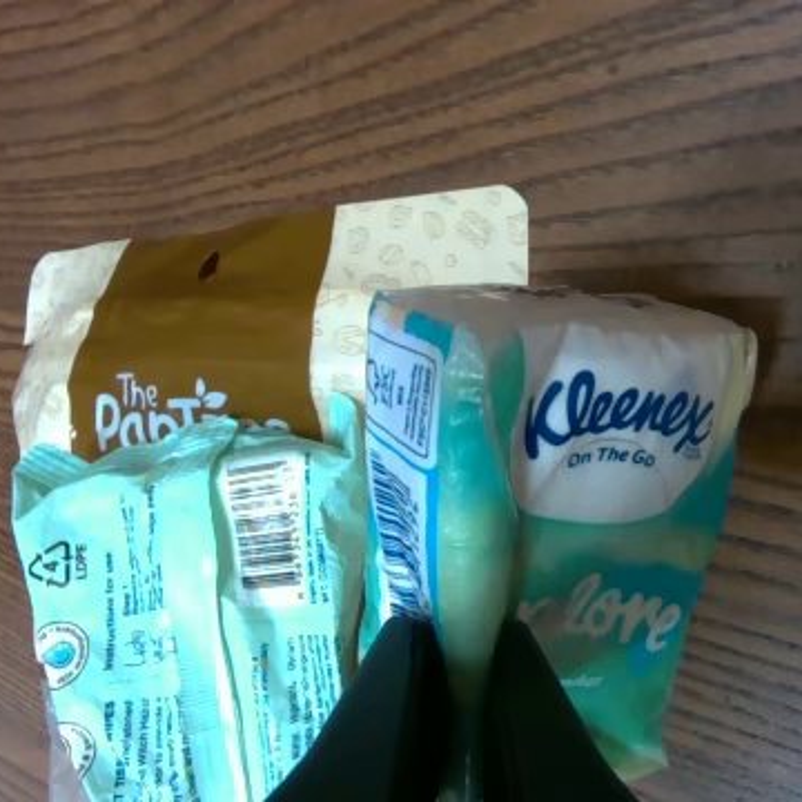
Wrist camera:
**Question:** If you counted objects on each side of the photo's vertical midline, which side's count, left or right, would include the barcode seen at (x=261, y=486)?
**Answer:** left

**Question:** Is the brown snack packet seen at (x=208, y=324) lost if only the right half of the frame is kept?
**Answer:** yes

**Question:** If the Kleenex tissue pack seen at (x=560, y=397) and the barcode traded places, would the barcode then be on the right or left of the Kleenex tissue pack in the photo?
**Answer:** right

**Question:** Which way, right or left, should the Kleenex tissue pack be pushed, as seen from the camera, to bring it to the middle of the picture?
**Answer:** left

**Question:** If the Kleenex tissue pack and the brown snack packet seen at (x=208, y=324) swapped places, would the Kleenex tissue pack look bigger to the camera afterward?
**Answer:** no

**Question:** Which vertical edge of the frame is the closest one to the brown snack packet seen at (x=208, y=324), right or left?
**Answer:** left

